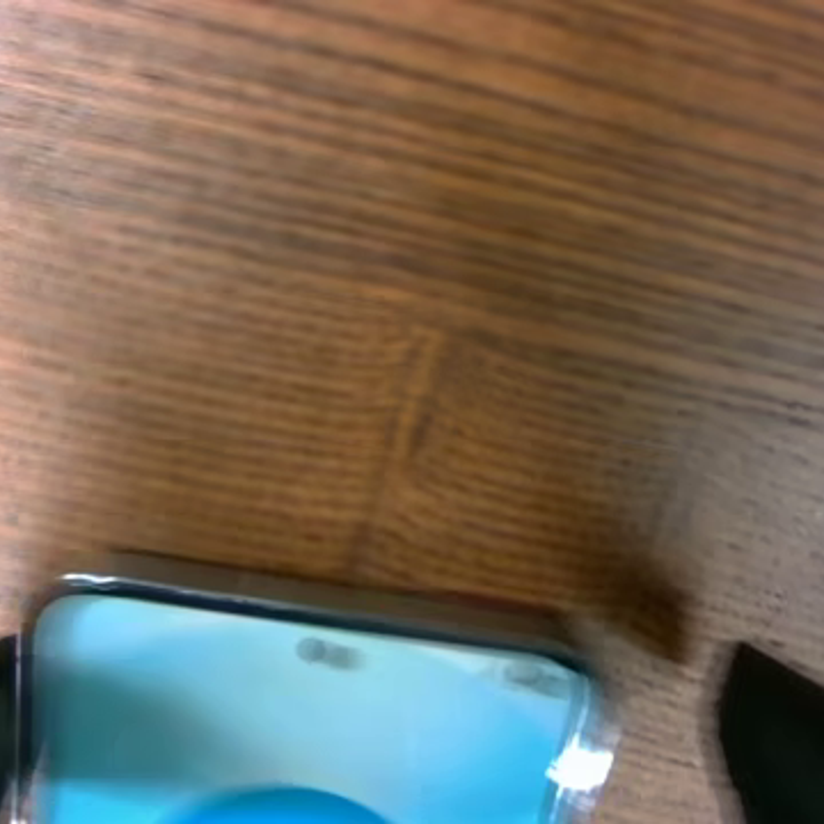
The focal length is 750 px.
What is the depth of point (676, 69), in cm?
8.2
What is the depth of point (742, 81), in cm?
8.2
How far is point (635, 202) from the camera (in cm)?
8.6
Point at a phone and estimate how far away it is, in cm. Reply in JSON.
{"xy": [243, 696], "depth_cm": 8.9}
